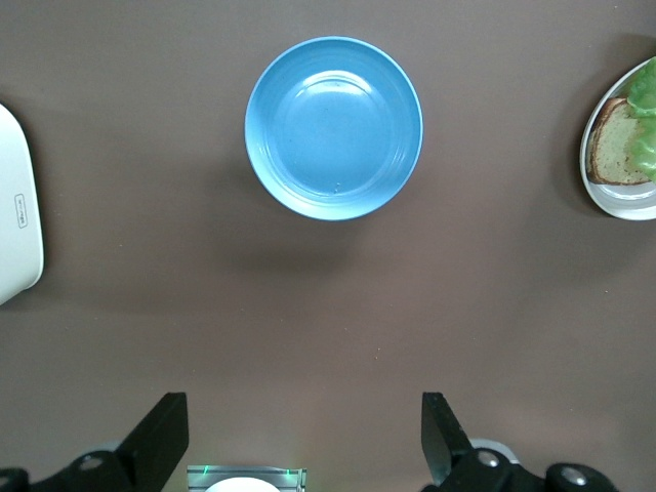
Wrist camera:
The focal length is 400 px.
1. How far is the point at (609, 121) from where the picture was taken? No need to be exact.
46 centimeters
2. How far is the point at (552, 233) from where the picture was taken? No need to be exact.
54 centimeters
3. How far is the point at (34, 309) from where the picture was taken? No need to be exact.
52 centimeters
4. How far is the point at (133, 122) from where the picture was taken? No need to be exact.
45 centimeters
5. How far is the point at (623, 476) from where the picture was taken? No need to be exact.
73 centimeters
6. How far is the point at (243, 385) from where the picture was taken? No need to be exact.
59 centimeters
